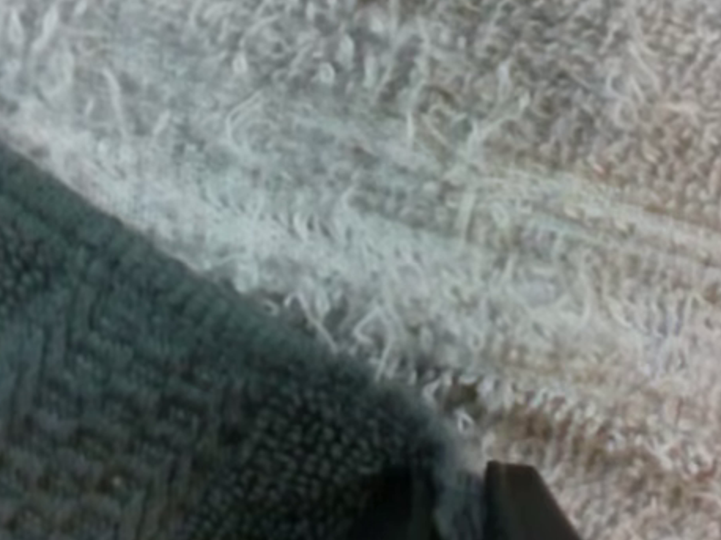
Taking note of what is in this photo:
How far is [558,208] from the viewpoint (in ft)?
0.406

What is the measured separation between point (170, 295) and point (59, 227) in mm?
16

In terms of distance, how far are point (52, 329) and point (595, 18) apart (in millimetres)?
78

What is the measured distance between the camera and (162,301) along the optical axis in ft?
0.407

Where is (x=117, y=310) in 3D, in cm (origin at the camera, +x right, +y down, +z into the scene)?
(-3.1, 0.5, 12.3)

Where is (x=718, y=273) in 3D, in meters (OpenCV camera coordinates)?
(0.049, 0.000, 0.130)

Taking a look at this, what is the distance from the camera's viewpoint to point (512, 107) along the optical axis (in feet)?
0.390

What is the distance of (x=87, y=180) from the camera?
0.384 ft

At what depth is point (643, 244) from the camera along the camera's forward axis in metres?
0.127

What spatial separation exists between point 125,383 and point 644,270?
70 mm

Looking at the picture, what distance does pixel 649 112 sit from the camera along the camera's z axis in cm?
12.2

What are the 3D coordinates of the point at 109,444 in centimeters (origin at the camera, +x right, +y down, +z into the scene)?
(-3.2, 2.2, 12.5)

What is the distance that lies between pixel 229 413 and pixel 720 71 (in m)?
0.077

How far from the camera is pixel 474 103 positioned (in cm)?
11.8

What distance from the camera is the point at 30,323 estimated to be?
0.402 ft

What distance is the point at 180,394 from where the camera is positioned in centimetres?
12.5

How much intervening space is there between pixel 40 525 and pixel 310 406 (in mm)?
36

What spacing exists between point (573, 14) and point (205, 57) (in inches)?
1.77
